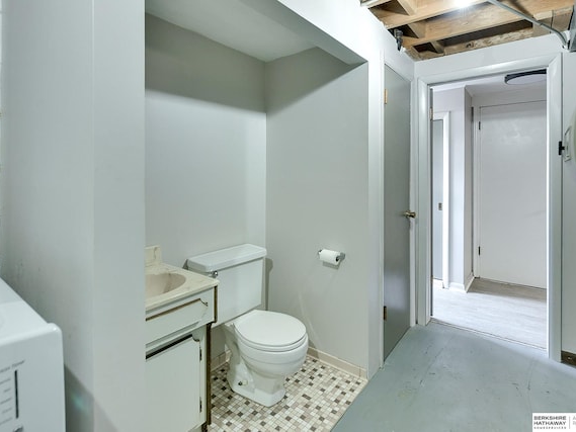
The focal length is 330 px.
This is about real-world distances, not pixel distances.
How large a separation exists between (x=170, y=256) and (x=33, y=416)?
4.58 feet

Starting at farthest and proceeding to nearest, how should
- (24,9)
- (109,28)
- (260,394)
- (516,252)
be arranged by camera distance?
(516,252) → (260,394) → (24,9) → (109,28)

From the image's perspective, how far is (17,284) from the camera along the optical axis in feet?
3.82

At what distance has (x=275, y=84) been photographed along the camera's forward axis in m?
2.45

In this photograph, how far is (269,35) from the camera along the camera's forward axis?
2060 millimetres

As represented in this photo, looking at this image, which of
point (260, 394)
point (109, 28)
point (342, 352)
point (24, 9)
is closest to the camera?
point (109, 28)

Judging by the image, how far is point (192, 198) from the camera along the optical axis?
204 centimetres

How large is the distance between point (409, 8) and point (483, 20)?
543 mm

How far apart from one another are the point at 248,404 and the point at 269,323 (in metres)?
0.46

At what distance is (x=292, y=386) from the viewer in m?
2.03

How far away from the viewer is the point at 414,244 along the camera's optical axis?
8.92 ft

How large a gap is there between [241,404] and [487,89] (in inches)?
159

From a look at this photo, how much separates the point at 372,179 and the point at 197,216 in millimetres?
1116

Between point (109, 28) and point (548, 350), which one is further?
point (548, 350)

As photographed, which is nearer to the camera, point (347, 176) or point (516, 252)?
point (347, 176)

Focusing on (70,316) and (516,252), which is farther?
(516,252)

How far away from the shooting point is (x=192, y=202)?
204 cm

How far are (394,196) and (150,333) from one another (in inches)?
71.2

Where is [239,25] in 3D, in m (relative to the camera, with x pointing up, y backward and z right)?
(1.12, -1.93, -0.29)

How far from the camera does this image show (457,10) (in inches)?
83.5

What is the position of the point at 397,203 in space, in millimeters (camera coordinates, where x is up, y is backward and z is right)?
(90, -2437, 801)

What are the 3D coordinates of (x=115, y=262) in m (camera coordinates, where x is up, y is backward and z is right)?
(-0.12, -0.87, -0.46)

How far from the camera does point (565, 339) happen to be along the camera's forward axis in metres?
2.25
